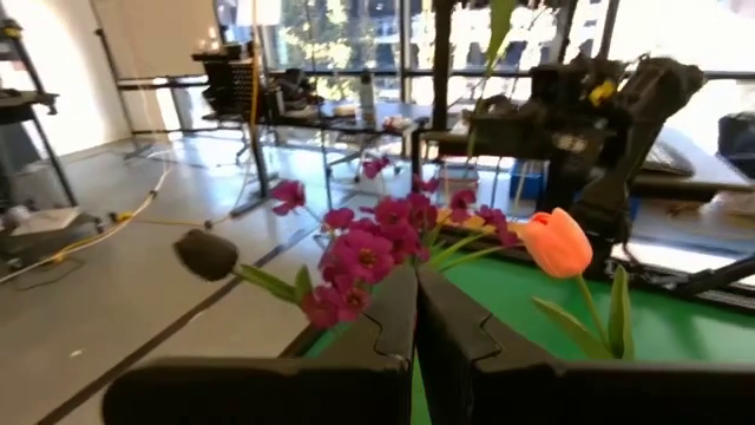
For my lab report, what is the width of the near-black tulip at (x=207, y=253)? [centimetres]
4.5 cm
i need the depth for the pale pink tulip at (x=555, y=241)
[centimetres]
23.9 cm
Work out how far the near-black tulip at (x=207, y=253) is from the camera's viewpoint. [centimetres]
28.6 cm
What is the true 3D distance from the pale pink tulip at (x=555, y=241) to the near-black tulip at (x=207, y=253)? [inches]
9.7 in
